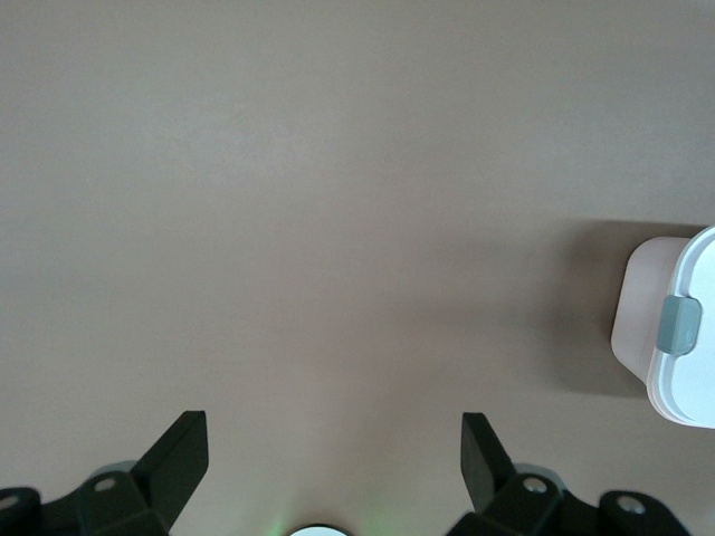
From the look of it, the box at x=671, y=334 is forty-seven centimetres from the camera.
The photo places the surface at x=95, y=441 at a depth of sixty-eight centimetres.
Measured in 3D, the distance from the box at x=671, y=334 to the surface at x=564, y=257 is eighteen centimetres.
